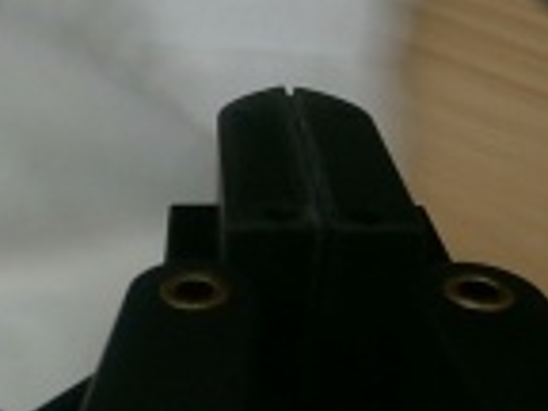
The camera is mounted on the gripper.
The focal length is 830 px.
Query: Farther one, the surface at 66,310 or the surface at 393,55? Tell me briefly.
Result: the surface at 393,55
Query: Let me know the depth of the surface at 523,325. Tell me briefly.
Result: Roughly 71mm.
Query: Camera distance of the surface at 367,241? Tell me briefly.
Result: Maybe 78mm.
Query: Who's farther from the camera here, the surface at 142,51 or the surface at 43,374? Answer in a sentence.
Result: The surface at 142,51 lies farther out.
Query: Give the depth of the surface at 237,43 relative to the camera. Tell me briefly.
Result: Roughly 244mm.
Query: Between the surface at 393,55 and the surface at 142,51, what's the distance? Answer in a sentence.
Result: My estimate is 74mm.
